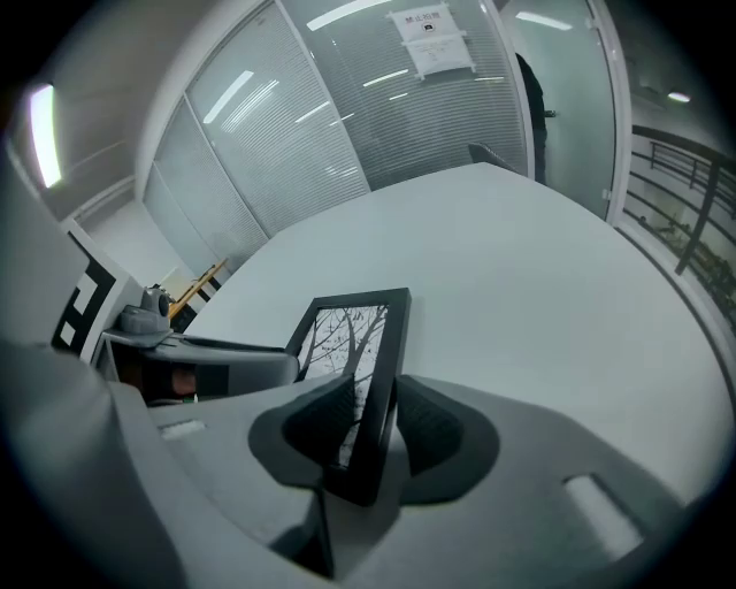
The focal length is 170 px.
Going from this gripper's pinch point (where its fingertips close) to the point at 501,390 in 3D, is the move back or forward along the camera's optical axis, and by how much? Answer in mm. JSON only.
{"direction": "back", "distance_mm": 20}

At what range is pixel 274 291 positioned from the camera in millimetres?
327

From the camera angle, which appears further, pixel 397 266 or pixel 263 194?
pixel 263 194

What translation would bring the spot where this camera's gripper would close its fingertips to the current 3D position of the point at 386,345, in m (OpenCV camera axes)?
(0.019, -0.011, 0.023)

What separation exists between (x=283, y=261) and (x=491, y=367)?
1.601ft

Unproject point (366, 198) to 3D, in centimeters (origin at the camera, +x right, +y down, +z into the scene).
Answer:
(-1.9, -34.2, 60.3)

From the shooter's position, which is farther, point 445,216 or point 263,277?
point 263,277

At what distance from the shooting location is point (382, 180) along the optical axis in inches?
41.70

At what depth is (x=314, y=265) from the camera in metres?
0.337

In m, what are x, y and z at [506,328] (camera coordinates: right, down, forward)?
(0.104, 0.029, 0.113)

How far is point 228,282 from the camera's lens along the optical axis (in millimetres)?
589

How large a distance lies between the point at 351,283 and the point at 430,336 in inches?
5.32

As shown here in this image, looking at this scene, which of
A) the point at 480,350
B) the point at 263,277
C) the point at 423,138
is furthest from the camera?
the point at 423,138

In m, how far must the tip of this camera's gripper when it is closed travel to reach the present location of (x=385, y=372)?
0.021

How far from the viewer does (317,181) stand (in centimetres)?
111.5

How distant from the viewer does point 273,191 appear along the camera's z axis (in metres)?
1.206

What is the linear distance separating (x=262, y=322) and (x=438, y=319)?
267 millimetres

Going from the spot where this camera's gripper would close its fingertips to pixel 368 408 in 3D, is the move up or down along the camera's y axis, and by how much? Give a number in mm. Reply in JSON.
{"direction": "down", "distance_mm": 31}

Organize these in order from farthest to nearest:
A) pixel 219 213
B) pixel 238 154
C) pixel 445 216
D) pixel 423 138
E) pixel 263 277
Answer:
pixel 219 213 > pixel 238 154 > pixel 423 138 > pixel 263 277 > pixel 445 216

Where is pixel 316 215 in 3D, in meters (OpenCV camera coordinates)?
(-0.249, -0.342, 0.741)

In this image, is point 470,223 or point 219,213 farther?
point 219,213

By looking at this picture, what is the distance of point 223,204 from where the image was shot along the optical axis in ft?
4.365

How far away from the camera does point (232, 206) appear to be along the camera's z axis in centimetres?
134.2

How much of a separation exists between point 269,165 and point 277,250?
3.423 ft

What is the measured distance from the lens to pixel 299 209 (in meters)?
1.302

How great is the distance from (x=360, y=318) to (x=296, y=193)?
1434 mm
